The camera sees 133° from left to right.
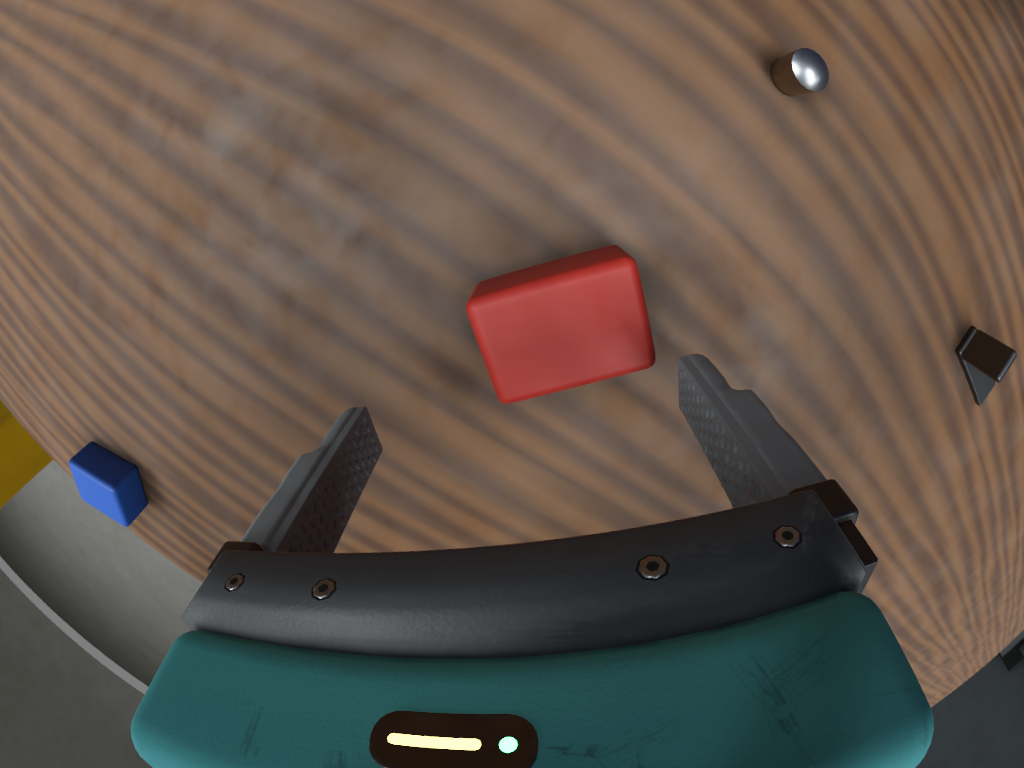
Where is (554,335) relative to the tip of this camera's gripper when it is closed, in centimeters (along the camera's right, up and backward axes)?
(1.1, 2.4, 0.5)

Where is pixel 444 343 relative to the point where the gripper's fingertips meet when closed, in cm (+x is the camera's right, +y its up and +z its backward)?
(-3.2, 2.5, -3.2)

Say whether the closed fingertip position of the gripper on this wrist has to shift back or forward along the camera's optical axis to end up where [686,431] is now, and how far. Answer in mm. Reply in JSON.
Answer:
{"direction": "forward", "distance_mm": 46}

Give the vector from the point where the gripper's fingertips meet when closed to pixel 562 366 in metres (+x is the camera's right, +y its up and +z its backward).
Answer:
(0.014, 0.014, 0.001)

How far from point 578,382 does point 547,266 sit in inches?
1.71

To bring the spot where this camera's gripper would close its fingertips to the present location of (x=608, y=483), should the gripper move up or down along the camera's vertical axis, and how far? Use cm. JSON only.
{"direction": "down", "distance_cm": 4.2}

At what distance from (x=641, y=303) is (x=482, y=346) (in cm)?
5.6

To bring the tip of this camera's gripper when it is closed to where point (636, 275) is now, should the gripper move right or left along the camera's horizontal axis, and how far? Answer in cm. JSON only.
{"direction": "right", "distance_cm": 3.8}

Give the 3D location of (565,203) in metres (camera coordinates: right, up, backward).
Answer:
(0.020, 0.068, -0.157)

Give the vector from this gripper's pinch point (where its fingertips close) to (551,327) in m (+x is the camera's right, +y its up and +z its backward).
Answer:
(0.010, 0.027, 0.007)

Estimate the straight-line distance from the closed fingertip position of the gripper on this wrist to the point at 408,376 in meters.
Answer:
0.064

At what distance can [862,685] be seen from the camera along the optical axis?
29mm

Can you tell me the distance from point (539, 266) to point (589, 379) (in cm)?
4.6

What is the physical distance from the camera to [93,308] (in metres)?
0.183

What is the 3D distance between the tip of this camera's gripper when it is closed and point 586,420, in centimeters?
5.6

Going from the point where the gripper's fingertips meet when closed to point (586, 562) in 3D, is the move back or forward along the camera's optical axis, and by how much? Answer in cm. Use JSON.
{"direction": "back", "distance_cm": 9.4}

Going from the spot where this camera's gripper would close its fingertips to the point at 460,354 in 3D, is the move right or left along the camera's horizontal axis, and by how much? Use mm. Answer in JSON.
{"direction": "left", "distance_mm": 25}

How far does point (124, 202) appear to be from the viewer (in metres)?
0.155

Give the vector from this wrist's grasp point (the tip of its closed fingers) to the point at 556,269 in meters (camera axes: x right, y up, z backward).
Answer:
(0.012, 0.047, 0.006)

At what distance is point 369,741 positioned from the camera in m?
0.036
